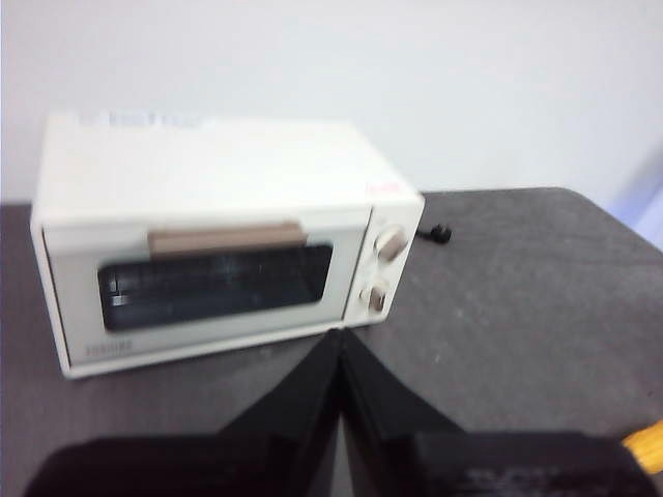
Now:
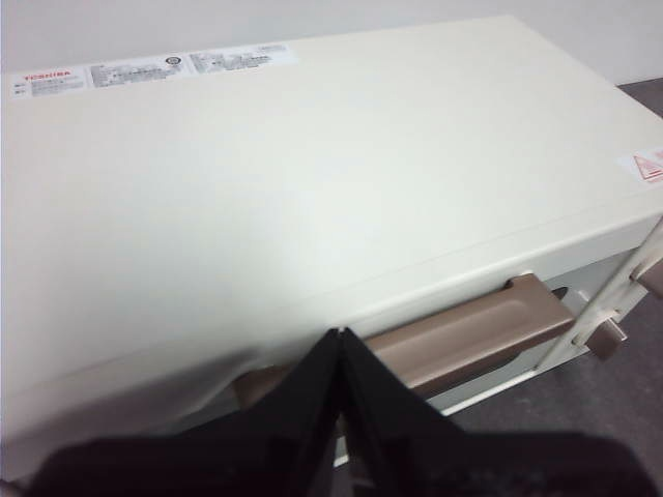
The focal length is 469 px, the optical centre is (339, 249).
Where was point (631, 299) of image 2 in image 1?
[390, 274]
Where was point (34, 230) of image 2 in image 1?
[73, 169]
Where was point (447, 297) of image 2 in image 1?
[251, 218]
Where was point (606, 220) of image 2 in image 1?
[337, 203]
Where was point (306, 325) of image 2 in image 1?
[182, 212]
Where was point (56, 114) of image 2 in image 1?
[88, 131]
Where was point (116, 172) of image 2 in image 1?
[113, 156]
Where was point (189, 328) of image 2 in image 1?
[133, 205]
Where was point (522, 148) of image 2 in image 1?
[315, 175]
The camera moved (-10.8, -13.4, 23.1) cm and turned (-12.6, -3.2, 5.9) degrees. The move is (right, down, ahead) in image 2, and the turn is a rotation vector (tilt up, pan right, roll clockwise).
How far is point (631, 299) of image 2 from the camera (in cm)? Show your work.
Match in image 1: (390, 274)
Lens distortion: small
With the camera's turn undone = (390, 274) rotated by (12.6, 3.2, -5.9) degrees = (415, 163)
Shift in x = 415 − 631 = -216 px
Pixels from centre = 415 − 339 = 76 px
Depth = (focal length × move right − pixels from centre × move ahead) ÷ shift = (469 × (-10.8) − 76 × 23.1) ÷ (-216) = (-5065.2 − 1755.6) ÷ (-216) = -6820.8 ÷ (-216) = 31.6 cm
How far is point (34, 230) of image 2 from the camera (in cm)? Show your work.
Match in image 1: (73, 169)
Lens distortion: small
With the camera's turn undone = (73, 169) rotated by (12.6, 3.2, -5.9) degrees = (80, 90)
Shift in y = 90 − 230 = -140 px
Pixels from centre = 90 − 249 = -159 px
Depth = (focal length × move down − pixels from centre × move ahead) ÷ shift = (469 × (-13.4) − (-159) × 23.1) ÷ (-140) = (-6284.6 − (-3672.9)) ÷ (-140) = -2611.7 ÷ (-140) = 18.7 cm
